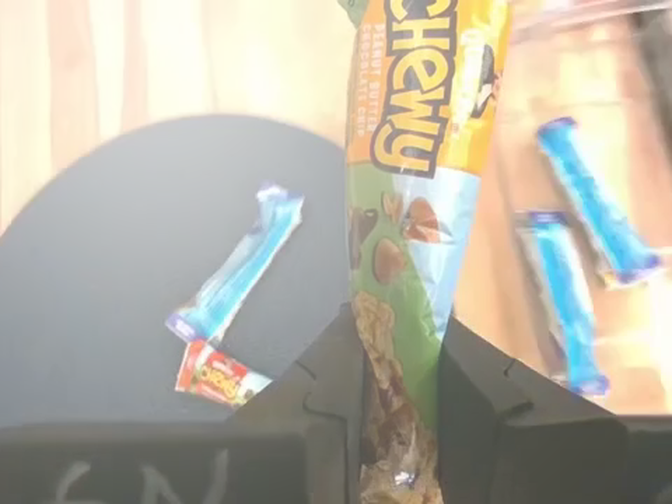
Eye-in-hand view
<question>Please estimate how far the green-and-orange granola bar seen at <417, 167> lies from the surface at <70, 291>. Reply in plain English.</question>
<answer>In the real scene, the green-and-orange granola bar seen at <417, 167> and the surface at <70, 291> are separated by 36.0 cm, point to point.</answer>
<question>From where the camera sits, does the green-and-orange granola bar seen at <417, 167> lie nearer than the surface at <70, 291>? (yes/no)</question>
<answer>yes</answer>
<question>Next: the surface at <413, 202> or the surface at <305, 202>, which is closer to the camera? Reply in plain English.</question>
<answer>Of the surface at <413, 202> and the surface at <305, 202>, the camera is closer to the surface at <413, 202>.</answer>
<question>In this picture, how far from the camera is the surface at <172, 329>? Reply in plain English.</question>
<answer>The distance between the lens and the surface at <172, 329> is 33.2 cm.</answer>
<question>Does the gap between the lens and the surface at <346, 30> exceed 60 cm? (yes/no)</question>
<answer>no</answer>
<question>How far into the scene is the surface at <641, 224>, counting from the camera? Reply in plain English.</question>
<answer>The camera's distance to the surface at <641, 224> comes out to 32.9 cm.</answer>
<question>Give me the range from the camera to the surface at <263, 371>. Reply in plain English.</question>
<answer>From where the picture was taken, the surface at <263, 371> is about 33.5 cm away.</answer>
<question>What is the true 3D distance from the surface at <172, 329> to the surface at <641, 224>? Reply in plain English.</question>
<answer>The 3D distance between the surface at <172, 329> and the surface at <641, 224> comes to 35.4 cm.</answer>
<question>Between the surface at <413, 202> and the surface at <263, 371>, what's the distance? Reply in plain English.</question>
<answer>As the crow flies, the surface at <413, 202> to the surface at <263, 371> is 28.1 cm.</answer>
